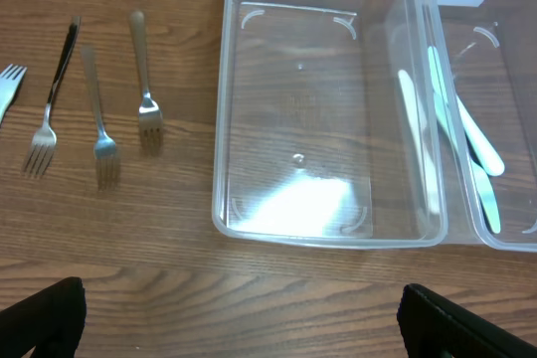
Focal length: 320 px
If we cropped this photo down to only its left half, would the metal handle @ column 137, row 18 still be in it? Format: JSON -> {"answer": "yes"}
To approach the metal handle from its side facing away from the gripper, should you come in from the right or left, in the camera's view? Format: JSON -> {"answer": "left"}
